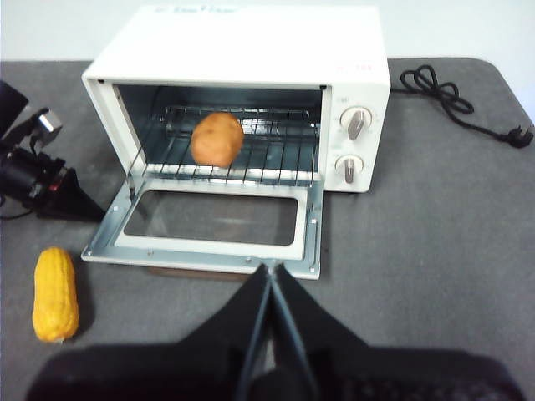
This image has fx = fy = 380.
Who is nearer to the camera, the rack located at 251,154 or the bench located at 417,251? bench
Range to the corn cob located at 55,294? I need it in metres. 0.428
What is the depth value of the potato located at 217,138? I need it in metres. 0.483
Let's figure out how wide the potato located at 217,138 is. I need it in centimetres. 6.7
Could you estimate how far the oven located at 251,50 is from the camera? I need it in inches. 18.4
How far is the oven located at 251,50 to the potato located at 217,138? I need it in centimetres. 11.6
